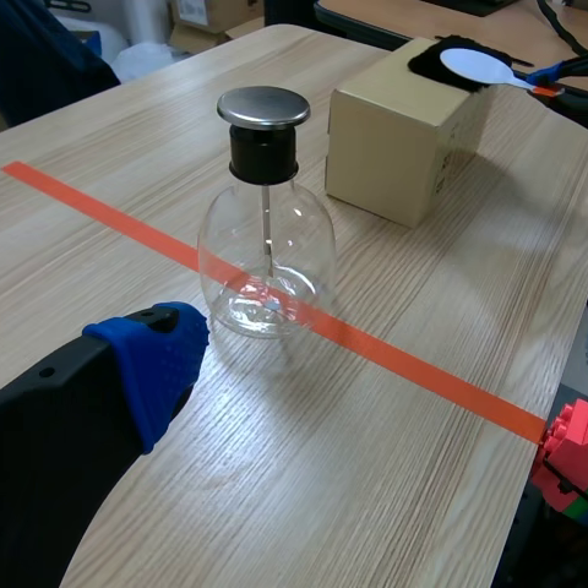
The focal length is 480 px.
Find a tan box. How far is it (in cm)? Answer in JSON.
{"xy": [403, 129], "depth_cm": 38.3}
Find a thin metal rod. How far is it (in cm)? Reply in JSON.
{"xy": [265, 189], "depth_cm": 27.8}
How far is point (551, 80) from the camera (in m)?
0.42
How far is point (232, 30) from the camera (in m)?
1.99
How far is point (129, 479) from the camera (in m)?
0.27
